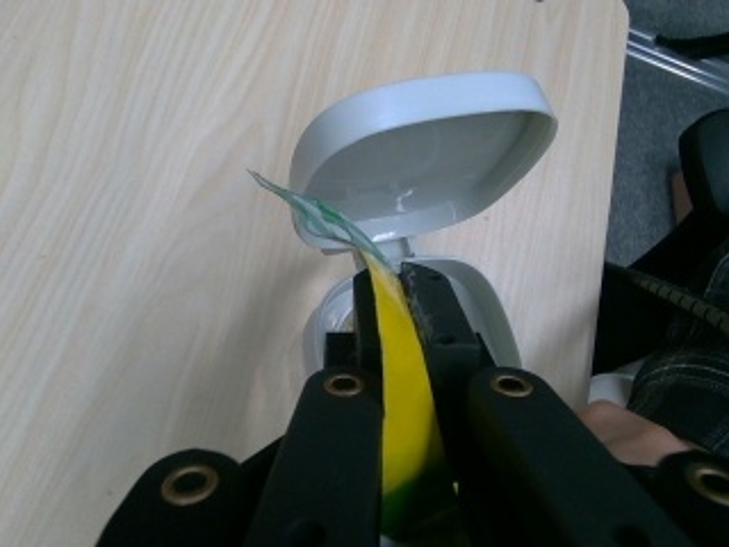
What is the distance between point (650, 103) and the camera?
126.3 cm

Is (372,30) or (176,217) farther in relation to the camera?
(372,30)

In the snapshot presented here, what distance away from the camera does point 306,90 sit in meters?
0.316

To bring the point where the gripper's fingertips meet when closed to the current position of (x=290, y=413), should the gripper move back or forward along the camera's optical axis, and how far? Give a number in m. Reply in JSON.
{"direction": "forward", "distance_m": 0.149}

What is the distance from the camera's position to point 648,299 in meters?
0.343

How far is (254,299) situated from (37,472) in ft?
0.435

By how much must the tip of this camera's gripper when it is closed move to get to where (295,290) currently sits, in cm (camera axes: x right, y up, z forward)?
(-4.6, -0.2, 16.7)

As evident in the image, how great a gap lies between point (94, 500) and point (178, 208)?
155 millimetres

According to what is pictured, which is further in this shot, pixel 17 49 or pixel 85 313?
pixel 17 49

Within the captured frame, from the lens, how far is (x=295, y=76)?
31.7 cm

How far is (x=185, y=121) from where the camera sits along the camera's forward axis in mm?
294

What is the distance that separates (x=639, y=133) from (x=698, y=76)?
284 mm

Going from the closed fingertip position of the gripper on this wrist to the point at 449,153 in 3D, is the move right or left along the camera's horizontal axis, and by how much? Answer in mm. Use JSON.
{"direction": "right", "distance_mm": 19}

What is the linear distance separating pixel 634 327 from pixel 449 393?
1.025ft

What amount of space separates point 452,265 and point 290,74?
195mm

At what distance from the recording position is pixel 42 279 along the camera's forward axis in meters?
0.256

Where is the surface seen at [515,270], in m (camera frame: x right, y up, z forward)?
(0.095, 0.002, 0.312)

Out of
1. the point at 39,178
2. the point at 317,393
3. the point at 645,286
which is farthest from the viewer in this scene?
the point at 645,286

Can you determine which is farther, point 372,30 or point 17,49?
point 372,30

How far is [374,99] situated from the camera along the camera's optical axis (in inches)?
4.49

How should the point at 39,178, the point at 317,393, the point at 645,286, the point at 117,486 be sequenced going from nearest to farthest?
1. the point at 317,393
2. the point at 117,486
3. the point at 39,178
4. the point at 645,286

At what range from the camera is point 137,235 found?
27.1cm

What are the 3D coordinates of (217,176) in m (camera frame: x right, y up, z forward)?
(-0.086, 0.057, 0.289)

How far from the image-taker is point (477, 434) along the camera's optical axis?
7.0 centimetres

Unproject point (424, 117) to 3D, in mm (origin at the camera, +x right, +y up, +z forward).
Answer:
(14, 36, 113)

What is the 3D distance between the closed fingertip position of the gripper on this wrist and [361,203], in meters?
0.061

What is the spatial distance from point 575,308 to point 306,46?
242 mm
